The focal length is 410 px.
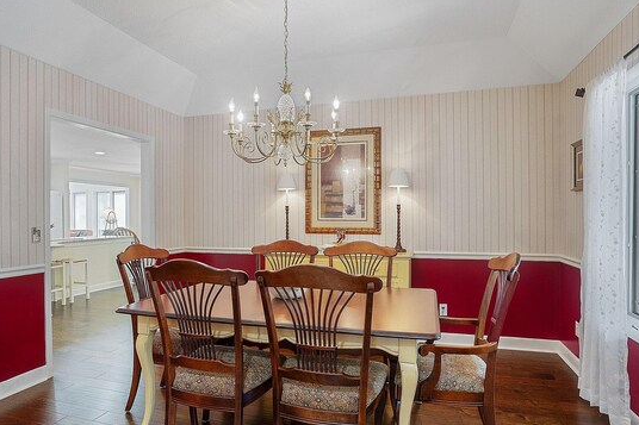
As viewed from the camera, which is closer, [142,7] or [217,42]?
[142,7]

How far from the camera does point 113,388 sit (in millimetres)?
2883

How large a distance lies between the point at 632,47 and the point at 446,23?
1.31 metres

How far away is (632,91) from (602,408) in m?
1.92

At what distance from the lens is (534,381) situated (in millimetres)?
3125

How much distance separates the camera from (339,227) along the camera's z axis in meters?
4.28

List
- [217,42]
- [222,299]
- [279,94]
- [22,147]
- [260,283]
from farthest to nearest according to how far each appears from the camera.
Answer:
[279,94] > [217,42] > [22,147] > [222,299] > [260,283]

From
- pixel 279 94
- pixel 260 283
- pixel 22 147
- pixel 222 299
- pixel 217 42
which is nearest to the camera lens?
pixel 260 283

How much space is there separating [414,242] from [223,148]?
2.33 metres

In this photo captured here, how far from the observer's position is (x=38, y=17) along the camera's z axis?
2.82 metres

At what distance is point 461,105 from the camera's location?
159 inches

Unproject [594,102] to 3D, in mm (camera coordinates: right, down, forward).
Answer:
(1799, -717, 2820)

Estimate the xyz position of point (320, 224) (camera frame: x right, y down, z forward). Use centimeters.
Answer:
(0, 13, 435)

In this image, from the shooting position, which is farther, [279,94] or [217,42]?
[279,94]

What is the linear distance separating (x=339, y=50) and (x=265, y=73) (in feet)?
2.71

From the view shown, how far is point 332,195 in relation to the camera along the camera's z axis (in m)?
4.31

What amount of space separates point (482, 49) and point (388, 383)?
2.97 meters

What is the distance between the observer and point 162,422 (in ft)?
7.91

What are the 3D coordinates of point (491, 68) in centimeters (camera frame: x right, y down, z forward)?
(155, -130, 384)

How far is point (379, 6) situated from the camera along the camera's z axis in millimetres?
3106

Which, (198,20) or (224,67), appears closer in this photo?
(198,20)

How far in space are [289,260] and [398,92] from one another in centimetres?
207

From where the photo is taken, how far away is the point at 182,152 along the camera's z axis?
4785 mm
